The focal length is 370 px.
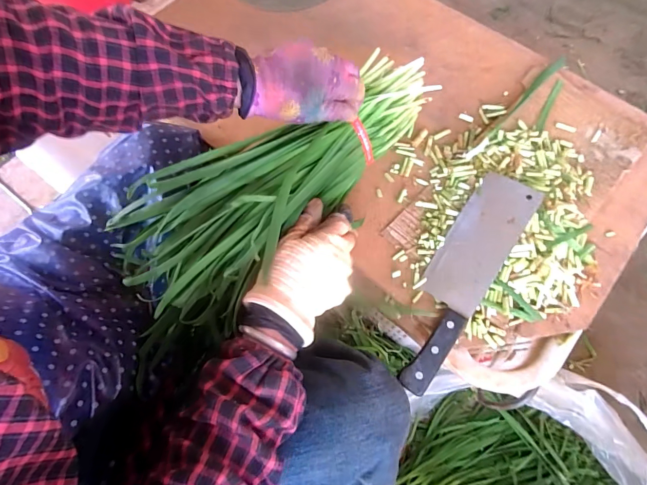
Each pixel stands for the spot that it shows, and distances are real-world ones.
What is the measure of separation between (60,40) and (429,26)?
0.514 metres

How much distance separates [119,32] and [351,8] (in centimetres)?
42.8

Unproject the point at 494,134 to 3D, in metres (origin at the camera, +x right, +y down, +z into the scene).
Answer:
(0.228, -0.143, 0.492)

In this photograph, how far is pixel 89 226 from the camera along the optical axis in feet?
1.419

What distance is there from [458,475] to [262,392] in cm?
54.3

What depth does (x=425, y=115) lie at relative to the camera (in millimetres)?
521

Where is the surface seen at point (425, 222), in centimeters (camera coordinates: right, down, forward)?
(12.5, -2.5, 45.7)

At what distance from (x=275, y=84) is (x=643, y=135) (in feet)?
1.624

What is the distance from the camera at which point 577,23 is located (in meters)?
1.128

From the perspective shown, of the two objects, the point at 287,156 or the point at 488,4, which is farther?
the point at 488,4

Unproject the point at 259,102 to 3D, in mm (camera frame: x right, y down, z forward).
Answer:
(-63, -137, 364)

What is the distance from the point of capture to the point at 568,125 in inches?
19.97

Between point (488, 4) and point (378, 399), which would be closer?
point (378, 399)

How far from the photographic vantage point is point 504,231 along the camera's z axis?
428 millimetres

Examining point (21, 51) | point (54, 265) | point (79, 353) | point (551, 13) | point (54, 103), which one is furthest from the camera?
point (551, 13)

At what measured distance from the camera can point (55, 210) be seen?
44.2 cm

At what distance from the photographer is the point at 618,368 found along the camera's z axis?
2.471 feet

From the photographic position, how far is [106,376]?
35.0 cm

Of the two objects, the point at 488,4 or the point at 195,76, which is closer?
the point at 195,76

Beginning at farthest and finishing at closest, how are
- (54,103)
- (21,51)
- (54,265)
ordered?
(54,265) > (54,103) > (21,51)

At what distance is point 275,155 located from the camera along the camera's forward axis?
0.410 m

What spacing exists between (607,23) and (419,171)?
3.686 ft

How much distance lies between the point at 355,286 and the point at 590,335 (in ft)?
2.100
